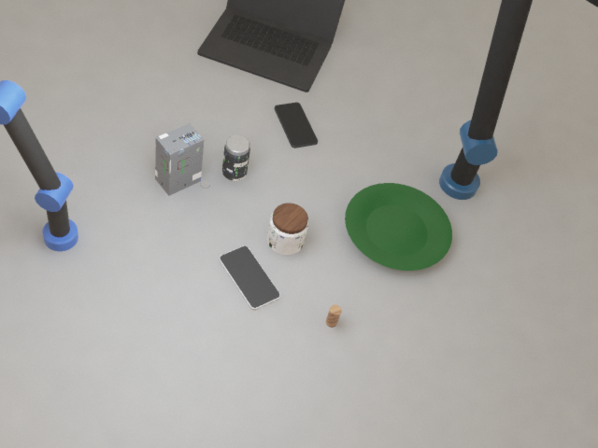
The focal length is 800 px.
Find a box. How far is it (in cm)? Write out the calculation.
Position in the image: (178, 159)
Edges: (155, 159), (202, 159)
Size in pixels = 202 - 155 = 47 px
Physical size ~ 10.8 cm
Depth = focal length * physical size / size in pixels = 800 * 10.8 / 47 = 183.8 cm
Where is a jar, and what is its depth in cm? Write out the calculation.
Position in the image: (235, 158)
Edges: (223, 156), (248, 159)
Size in pixels = sqrt((248 - 223)**2 + (159 - 156)**2) = 25 px
Physical size ~ 6.0 cm
Depth = focal length * physical size / size in pixels = 800 * 6.0 / 25 = 192.0 cm
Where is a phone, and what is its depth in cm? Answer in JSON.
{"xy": [295, 125], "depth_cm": 210.0}
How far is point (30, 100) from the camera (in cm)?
202.7
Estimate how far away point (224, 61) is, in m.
2.21
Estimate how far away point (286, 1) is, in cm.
229.3
